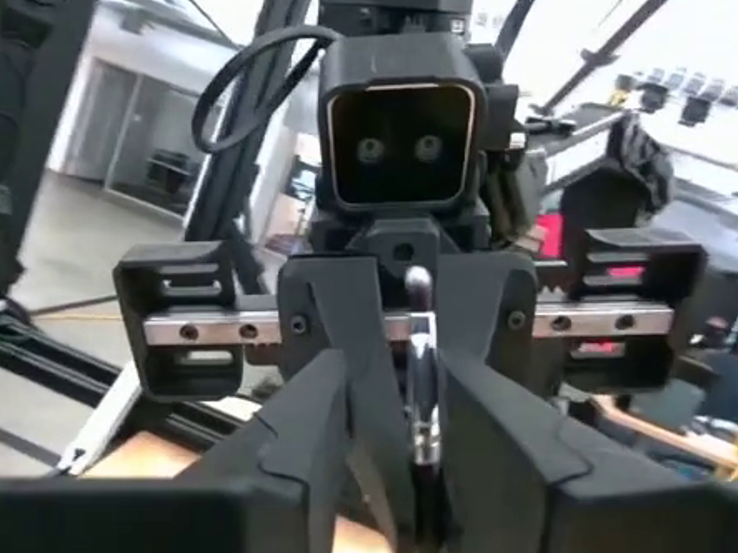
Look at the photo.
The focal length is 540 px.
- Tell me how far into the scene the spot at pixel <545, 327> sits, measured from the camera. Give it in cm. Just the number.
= 18.2
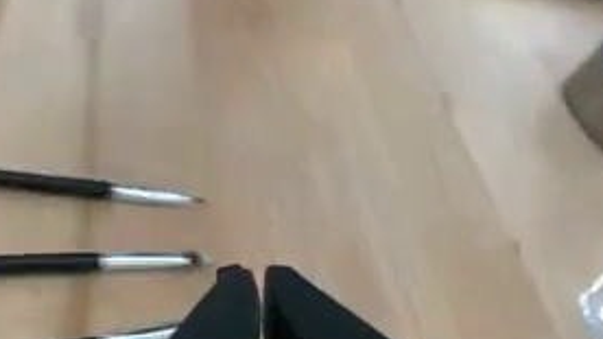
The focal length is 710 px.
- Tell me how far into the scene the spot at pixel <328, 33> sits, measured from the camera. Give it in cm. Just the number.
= 41.4
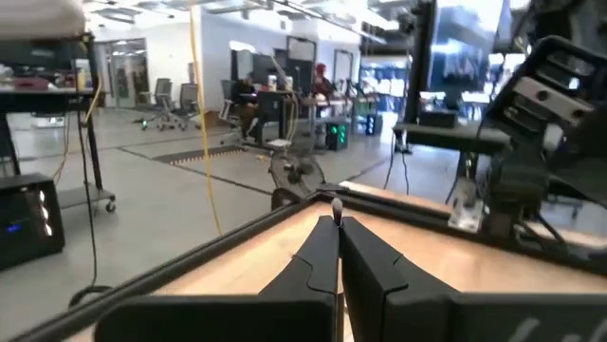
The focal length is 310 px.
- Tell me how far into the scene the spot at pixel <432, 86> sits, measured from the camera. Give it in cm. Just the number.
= 98.8
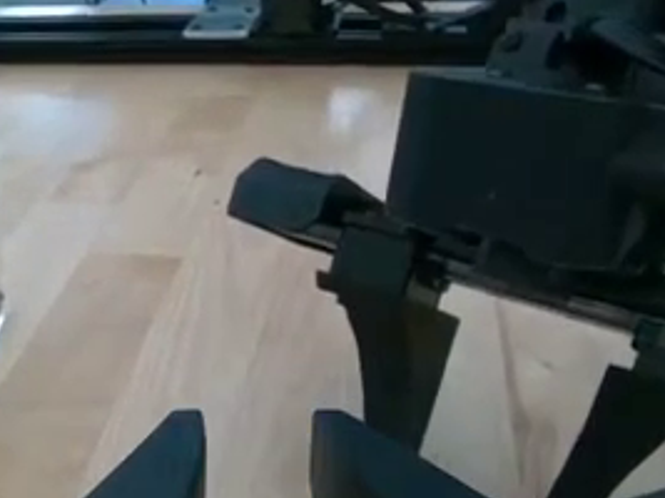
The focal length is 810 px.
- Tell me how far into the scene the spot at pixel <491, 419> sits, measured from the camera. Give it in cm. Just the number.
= 29.1
